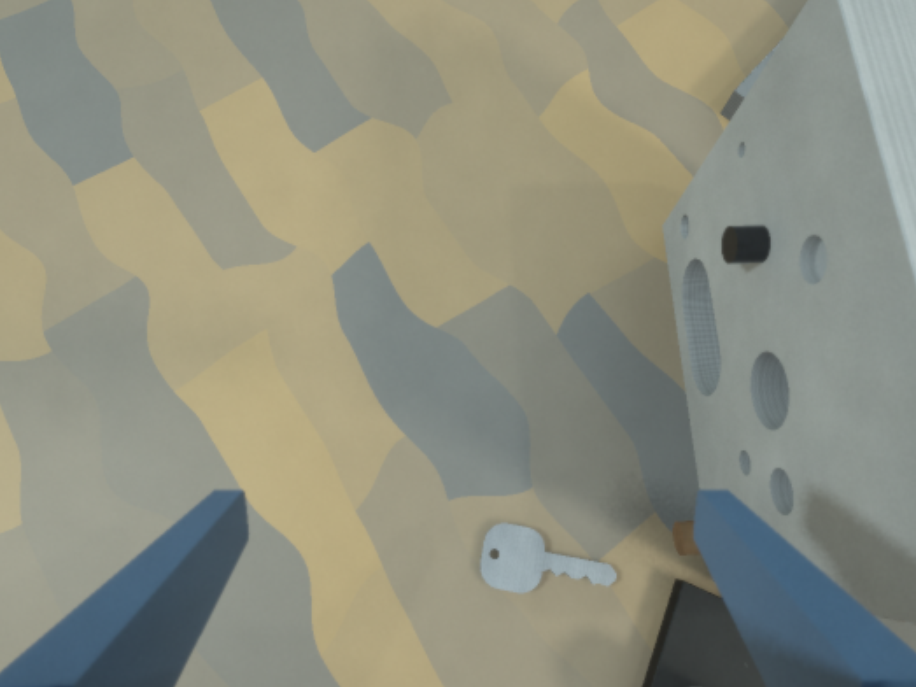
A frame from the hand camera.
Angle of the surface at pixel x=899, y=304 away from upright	0°
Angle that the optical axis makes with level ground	74°
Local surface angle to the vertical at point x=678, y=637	89°
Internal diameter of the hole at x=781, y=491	0.014 metres
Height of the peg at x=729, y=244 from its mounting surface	0.011 metres
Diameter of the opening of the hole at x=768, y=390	0.025 metres
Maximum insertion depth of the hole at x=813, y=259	0.005 metres
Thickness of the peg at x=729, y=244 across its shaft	0.012 metres
